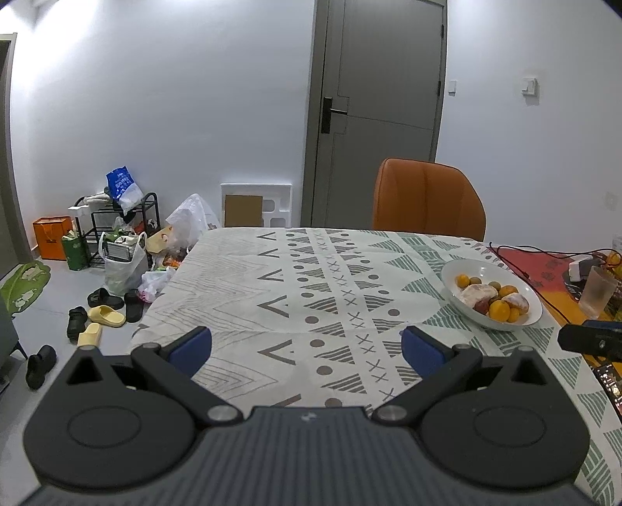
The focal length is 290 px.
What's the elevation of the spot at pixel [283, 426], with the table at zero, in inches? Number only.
7.7
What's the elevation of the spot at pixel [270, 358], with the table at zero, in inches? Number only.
0.0
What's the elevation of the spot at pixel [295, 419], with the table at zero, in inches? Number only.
7.7
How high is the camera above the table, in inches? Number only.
10.0
